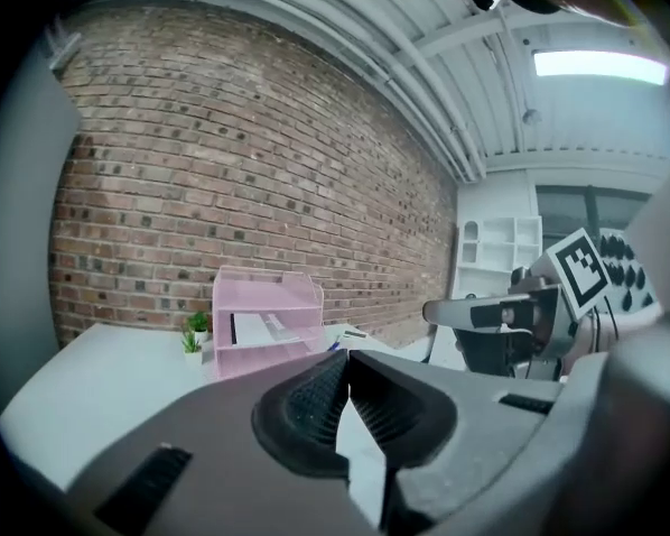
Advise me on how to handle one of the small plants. Grip it gently by its pot rather than by the leaves, and keep it upright.
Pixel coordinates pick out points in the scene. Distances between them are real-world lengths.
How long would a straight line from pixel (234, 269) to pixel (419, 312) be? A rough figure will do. 65 inches.
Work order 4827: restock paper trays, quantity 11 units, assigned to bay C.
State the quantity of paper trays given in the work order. The work order gives a quantity of 11 units.
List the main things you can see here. There is a pink tiered organizer with papers, small green potted plants, a white table, a brick wall, white shelves, and another robot arm with a black-and-white square marker.
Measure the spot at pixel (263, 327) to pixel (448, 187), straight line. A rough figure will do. 101 inches.
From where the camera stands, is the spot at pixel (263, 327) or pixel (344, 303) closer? The spot at pixel (263, 327).
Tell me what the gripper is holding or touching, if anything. The gripper doesn't appear to be holding or touching anything.
